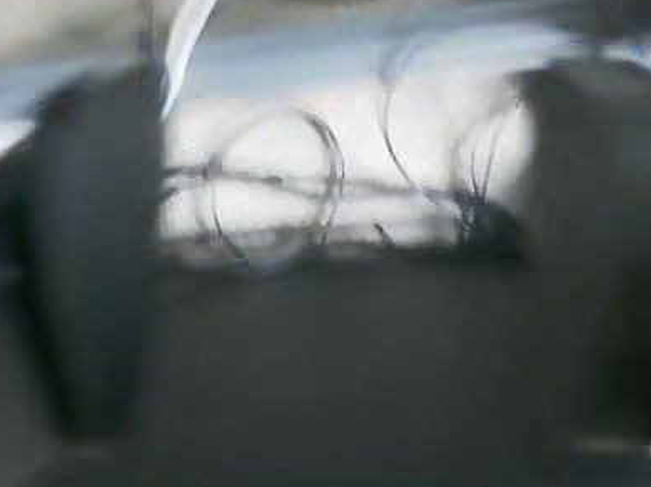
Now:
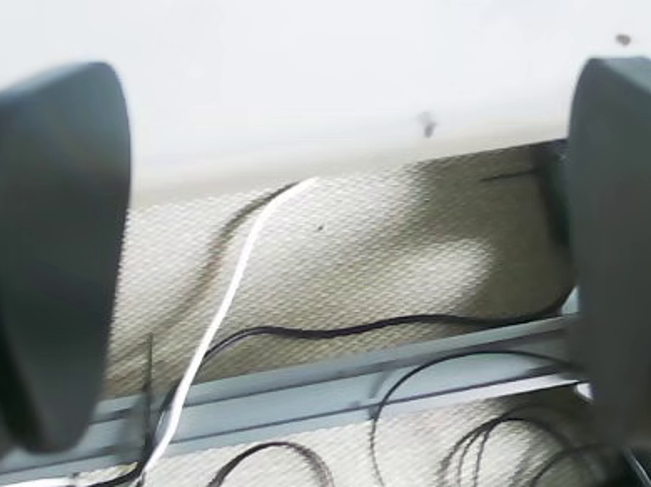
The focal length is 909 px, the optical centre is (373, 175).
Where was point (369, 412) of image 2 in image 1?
[383, 84]
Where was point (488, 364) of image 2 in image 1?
[506, 35]
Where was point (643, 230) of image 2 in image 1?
on the gripper
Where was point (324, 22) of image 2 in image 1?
out of view
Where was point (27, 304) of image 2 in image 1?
on the gripper
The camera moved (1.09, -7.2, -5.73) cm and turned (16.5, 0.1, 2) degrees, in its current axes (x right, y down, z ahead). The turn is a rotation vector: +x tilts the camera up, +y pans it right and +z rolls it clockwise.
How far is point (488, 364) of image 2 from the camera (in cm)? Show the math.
Match in image 1: (506, 35)
Lens distortion: small
With the camera's turn undone = (506, 35) rotated by (-16.5, -0.1, -2) degrees = (504, 294)
Disparity in y = 294 - 364 = -70 px
Pixels from centre = 294 - 175 = 119 px
Depth = (focal length * move down - pixels from centre * move ahead) / disparity = (909 * (-7.2) - 119 * (-5.73)) / (-70) = (-6544.8 - (-681.87)) / (-70) = -5862.93 / (-70) = 83.8 cm
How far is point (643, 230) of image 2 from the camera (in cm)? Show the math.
Match in image 1: it moves with the camera, so can't triangulate
Estimated depth ≈ 8.5 cm
